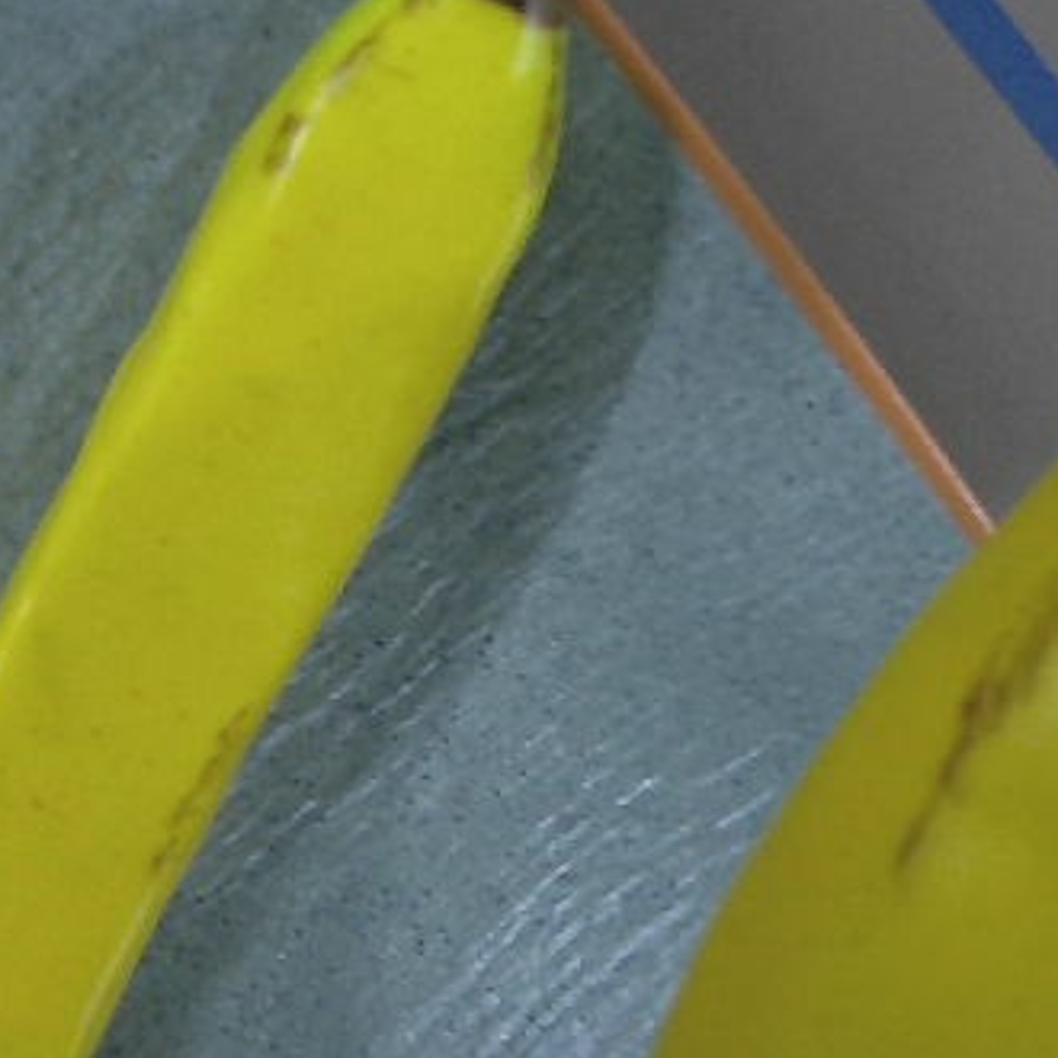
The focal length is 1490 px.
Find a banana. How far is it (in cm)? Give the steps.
Location: (270, 408)
Edge pixels: (30, 547), (283, 678)
Size in pixels = sqrt((283 - 30)^2 + (678 - 547)^2) = 285 px
True size: about 3.4 cm
Depth = focal length * true size / size in pixels = 1490 * 3.4 / 285 = 17.8 cm
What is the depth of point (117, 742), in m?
0.183
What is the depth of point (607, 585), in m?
0.214
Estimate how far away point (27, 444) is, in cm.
19.9
